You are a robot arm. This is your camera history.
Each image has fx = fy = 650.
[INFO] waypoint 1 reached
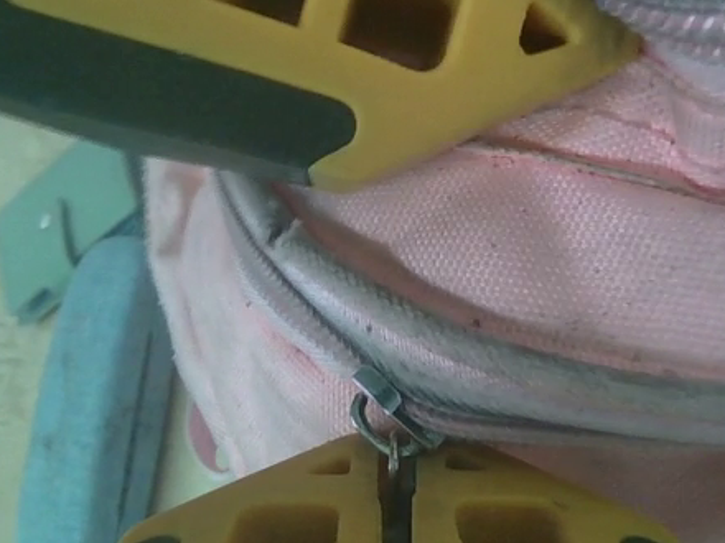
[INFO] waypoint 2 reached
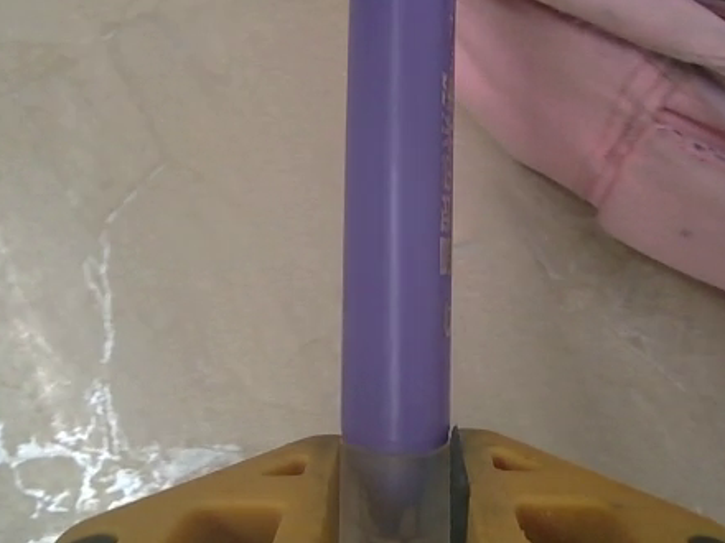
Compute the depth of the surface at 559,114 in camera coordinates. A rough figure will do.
Maybe 6 in.
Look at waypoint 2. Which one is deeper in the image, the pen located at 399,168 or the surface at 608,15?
The surface at 608,15, by depth.
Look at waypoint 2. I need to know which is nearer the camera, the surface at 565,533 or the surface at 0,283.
That's the surface at 565,533.
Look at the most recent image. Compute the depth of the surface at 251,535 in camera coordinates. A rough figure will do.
Roughly 3 in from the viewpoint.
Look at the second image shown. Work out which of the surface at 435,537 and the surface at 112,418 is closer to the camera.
The closer one is the surface at 435,537.
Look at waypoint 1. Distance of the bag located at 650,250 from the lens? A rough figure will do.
Estimated at 3 in.
